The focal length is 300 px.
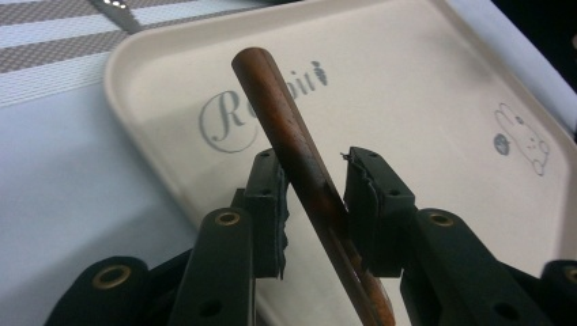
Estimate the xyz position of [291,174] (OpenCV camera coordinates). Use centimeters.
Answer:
(0.1, 0.3, 9.0)

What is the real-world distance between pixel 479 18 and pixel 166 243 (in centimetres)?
50.2

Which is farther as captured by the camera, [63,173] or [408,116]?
[408,116]

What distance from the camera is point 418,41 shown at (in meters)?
0.29

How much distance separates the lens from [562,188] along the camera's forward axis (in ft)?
0.95

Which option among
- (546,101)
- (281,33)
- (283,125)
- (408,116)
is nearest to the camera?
(283,125)

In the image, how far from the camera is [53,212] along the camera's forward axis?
10.2 cm

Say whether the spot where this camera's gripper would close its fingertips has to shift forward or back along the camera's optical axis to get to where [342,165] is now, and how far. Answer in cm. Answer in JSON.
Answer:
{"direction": "forward", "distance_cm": 5.5}

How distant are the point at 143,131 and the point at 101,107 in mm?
21

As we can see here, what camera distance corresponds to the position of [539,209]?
25.1 centimetres

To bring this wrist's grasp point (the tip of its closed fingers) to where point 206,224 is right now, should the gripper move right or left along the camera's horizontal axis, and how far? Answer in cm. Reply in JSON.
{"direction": "left", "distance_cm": 2.9}

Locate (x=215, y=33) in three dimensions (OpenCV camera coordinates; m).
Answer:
(-0.040, -0.071, 0.161)

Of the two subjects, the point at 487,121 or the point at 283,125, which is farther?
the point at 487,121

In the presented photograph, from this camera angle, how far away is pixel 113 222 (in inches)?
4.28

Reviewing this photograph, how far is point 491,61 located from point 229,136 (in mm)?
343

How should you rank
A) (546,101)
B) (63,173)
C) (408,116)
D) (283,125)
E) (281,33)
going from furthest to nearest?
(546,101), (408,116), (281,33), (63,173), (283,125)

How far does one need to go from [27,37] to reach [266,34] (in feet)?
0.39

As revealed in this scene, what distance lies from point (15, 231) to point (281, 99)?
3.77 inches

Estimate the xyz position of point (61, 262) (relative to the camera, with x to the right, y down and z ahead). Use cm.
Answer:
(-7.5, 3.3, 9.7)

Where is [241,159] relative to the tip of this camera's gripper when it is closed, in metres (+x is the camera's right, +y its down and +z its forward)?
(-0.032, -0.009, 0.027)

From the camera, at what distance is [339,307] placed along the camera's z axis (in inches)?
5.24

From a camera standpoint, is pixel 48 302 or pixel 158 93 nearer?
pixel 48 302

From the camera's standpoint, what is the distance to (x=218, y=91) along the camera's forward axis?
15.2cm

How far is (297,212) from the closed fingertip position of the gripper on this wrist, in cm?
2.9

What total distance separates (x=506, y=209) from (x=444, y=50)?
172 millimetres

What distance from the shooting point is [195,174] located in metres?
0.13

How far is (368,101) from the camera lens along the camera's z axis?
0.678 feet
